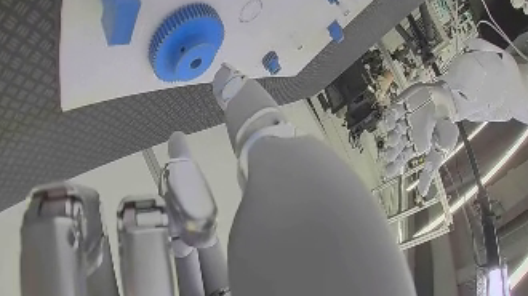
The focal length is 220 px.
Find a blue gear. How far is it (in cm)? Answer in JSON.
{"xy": [184, 47], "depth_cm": 14.4}
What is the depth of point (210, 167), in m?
1.071
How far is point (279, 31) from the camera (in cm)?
23.6
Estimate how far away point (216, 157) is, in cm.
110.3
